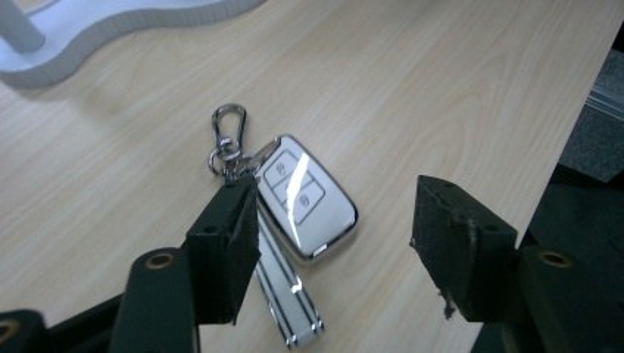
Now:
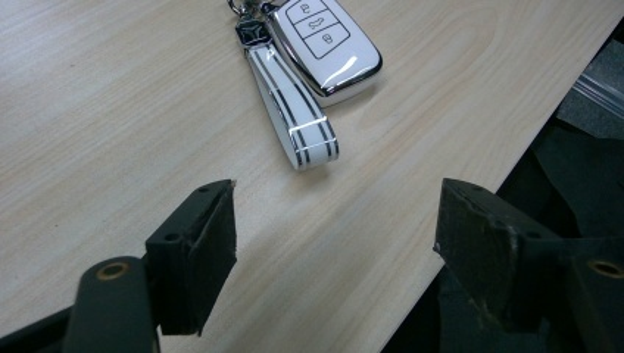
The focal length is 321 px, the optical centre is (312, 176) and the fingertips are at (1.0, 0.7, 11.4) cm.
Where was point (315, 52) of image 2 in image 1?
[294, 217]
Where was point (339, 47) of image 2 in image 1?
[315, 209]
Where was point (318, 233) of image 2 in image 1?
out of view
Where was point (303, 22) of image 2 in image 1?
[280, 185]
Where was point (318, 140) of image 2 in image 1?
[304, 326]
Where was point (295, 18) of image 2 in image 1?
[272, 181]
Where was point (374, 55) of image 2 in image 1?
[349, 209]
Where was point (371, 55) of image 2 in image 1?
[346, 210]
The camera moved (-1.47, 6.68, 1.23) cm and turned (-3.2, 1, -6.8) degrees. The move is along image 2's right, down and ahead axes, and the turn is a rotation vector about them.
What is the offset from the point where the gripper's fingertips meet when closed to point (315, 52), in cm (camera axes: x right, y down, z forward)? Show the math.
In image 1: (294, 217)
Lens distortion: small
Without the rotation = (294, 217) rotated by (3.2, -1, 6.8) degrees = (285, 196)
Parallax in y = 196 - 52 = 144 px
Pixels from centre = 196 - 176 = 20 px
Depth = (focal length × move down - pixels from centre × move ahead) / parallax = (321 × 6.68 - 20 × 1.23) / 144 = (2144.28 - 24.6) / 144 = 2119.68 / 144 = 14.7 cm
Right of the camera = (x - centre x) × depth / focal length = (315 - 312) × 14.7 / 321 = 0.1 cm
Down from the camera = (y - centre y) × depth / focal length = (52 - 176) × 14.7 / 321 = -5.7 cm
From the fingertips = (right, down, depth) - fingertips = (0.1, -5.7, 14.7) - (1.0, 0.7, 11.4) = (-0.9, -6.4, 3.3) cm
Would closing now pinch that exact spot? no
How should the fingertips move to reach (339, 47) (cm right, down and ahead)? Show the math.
In image 1: (315, 209)
Lens distortion: small
Without the rotation = (315, 209) rotated by (3.2, -1, 6.8) degrees = (307, 191)
Parallax in y = 191 - 47 = 144 px
Pixels from centre = 191 - 176 = 15 px
Depth = (focal length × move down - pixels from centre × move ahead) / parallax = (321 × 6.68 - 15 × 1.23) / 144 = (2144.28 - 18.45) / 144 = 2125.83 / 144 = 14.8 cm
Right of the camera = (x - centre x) × depth / focal length = (339 - 312) × 14.8 / 321 = 1.2 cm
Down from the camera = (y - centre y) × depth / focal length = (47 - 176) × 14.8 / 321 = -5.9 cm
From the fingertips = (right, down, depth) - fingertips = (1.2, -5.9, 14.8) - (1.0, 0.7, 11.4) = (0.2, -6.6, 3.4) cm
Would closing now pinch that exact spot? no
